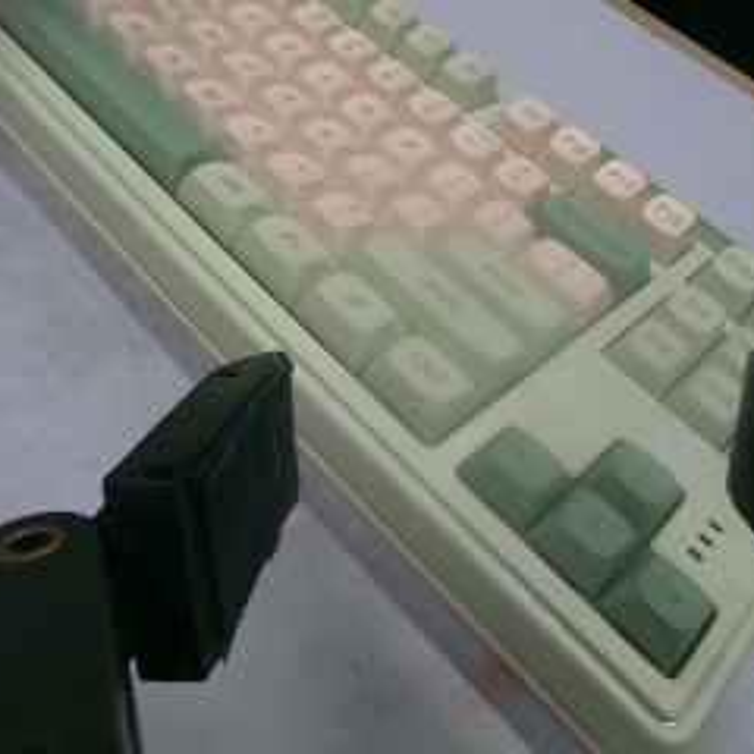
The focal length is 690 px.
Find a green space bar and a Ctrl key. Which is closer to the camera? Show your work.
Green space bar: pixel (139, 117), depth ≈ 17.6 cm
Ctrl key: pixel (413, 378), depth ≈ 14.7 cm
Comparison: 14.7 < 17.6
Closer: Ctrl key
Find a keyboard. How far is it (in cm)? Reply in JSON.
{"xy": [381, 224], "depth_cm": 18.2}
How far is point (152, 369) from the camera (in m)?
0.162
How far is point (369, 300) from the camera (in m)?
0.158
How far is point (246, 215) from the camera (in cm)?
16.6
